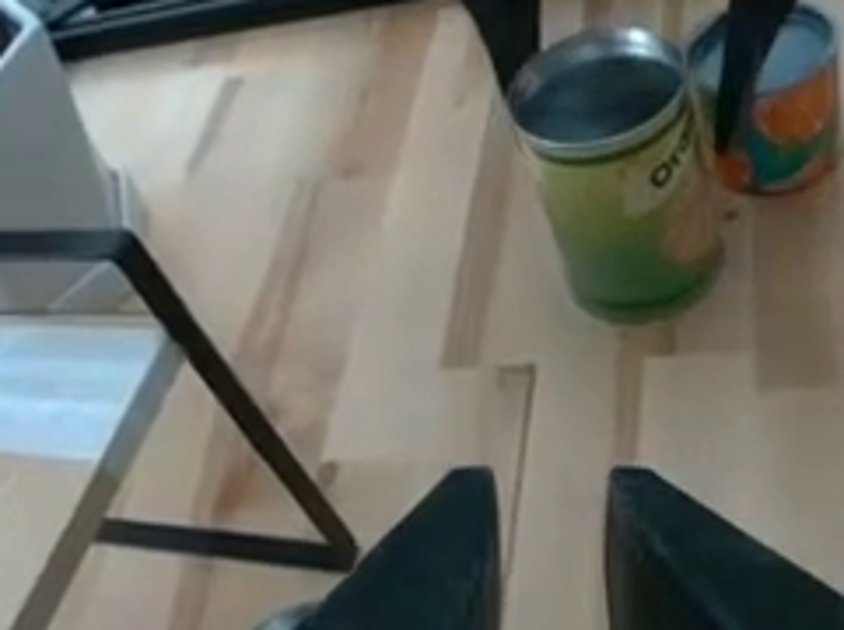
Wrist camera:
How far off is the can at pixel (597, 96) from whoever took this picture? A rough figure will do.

Somewhere near 16 inches.

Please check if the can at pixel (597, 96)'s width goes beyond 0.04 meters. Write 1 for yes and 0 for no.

1

